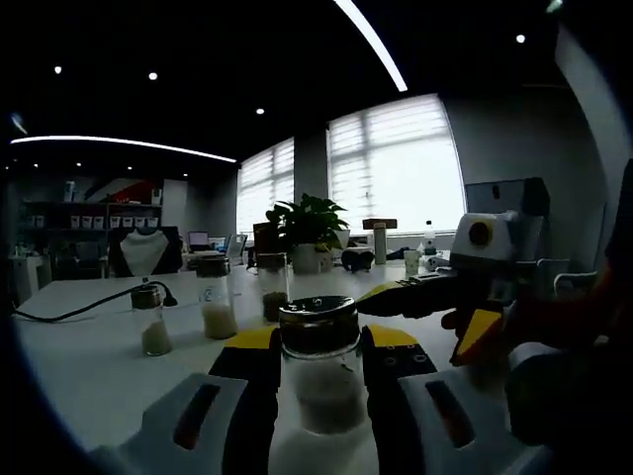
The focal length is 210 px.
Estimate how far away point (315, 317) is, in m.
0.096
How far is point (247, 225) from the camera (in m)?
3.881
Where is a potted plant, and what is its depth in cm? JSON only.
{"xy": [307, 225], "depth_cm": 95.2}
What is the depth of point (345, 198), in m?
2.665
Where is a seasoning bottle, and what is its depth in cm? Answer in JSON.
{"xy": [271, 264], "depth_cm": 34.6}
